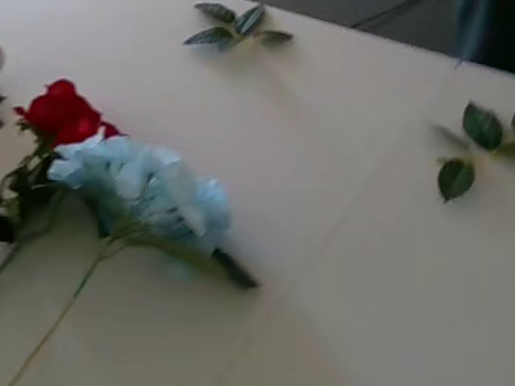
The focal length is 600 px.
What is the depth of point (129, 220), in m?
0.523
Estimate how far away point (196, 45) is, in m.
0.730
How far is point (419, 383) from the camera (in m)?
0.424
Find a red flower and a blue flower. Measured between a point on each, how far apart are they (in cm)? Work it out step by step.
Red flower: pixel (66, 112), depth ~ 62.8 cm
Blue flower: pixel (150, 196), depth ~ 50.2 cm
Offset in the image plane ~ 12.4 cm
Depth offset = 62.8 - 50.2 = 12.6 cm
Distance = sqrt(offset in the image plane**2 + depth offset**2) = sqrt(12.4**2 + 12.6**2) = 17.7 cm
